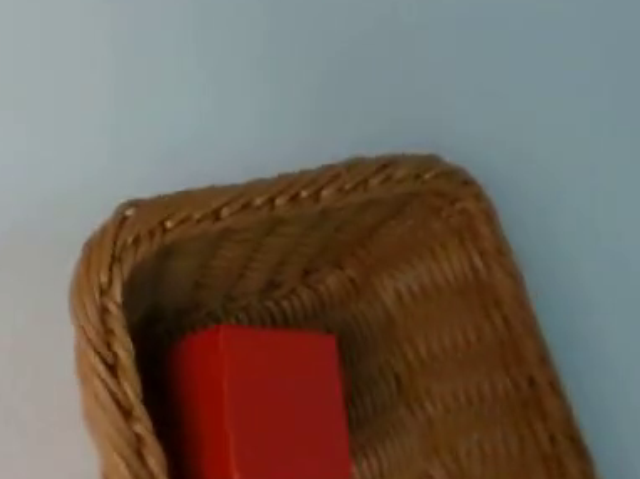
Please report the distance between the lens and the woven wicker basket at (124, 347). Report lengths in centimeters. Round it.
31 centimeters
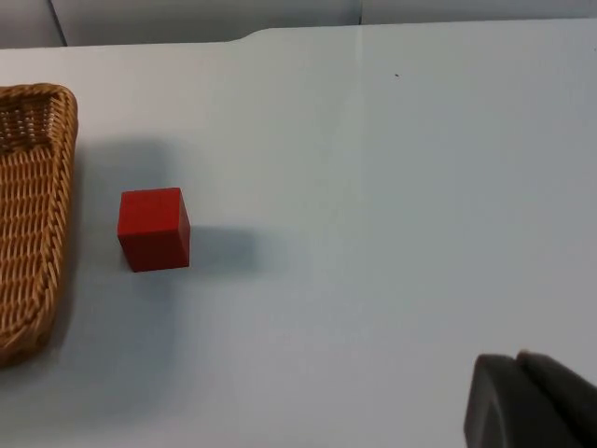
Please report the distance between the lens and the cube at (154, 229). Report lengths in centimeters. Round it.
46 centimeters
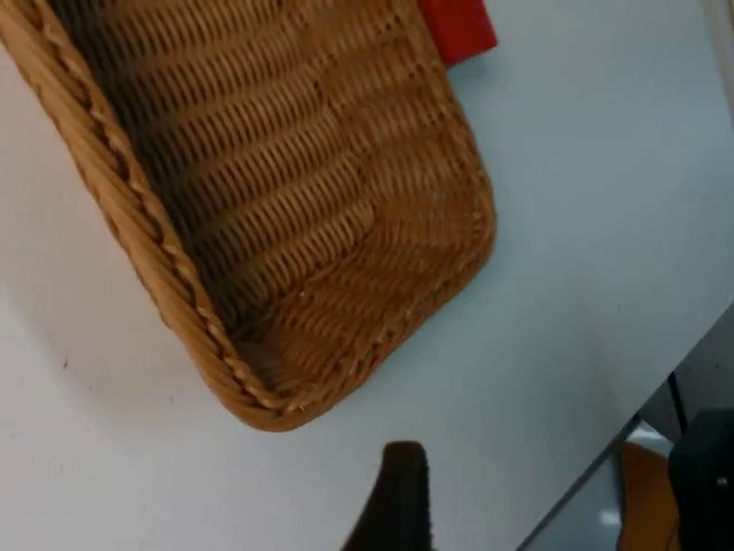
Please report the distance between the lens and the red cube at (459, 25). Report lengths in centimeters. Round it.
40 centimeters
